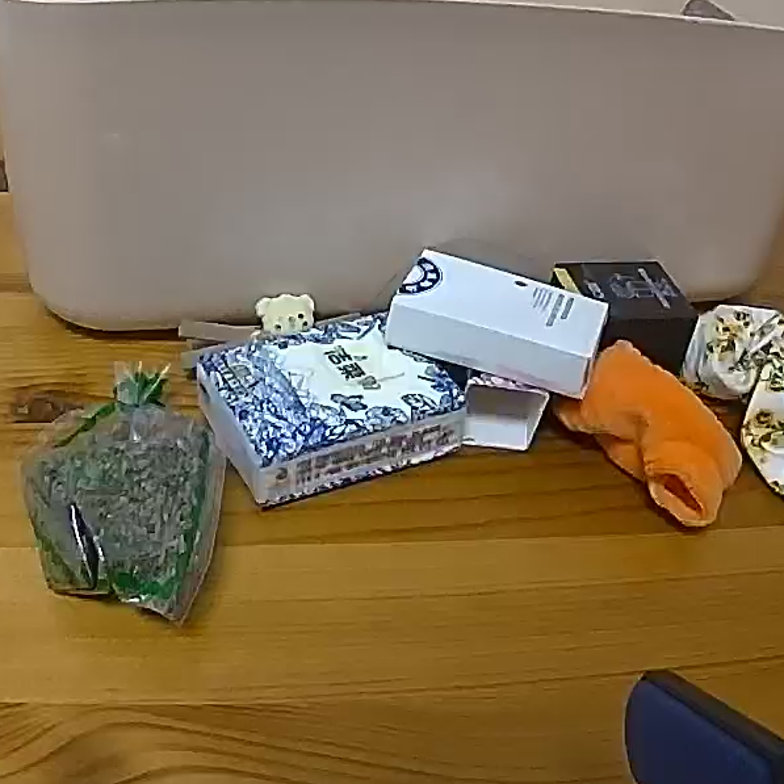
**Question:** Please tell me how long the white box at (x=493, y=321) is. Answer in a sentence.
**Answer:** The overall length of the white box at (x=493, y=321) works out to 5.9cm.

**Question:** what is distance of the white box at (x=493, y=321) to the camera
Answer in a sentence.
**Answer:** The white box at (x=493, y=321) is at a depth of 26.8cm.

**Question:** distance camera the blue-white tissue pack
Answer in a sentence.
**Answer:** The estimated depth of the blue-white tissue pack from the camera is 26.0cm.

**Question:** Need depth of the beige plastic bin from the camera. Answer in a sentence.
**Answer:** The beige plastic bin appears at a camera distance of 24.5cm.

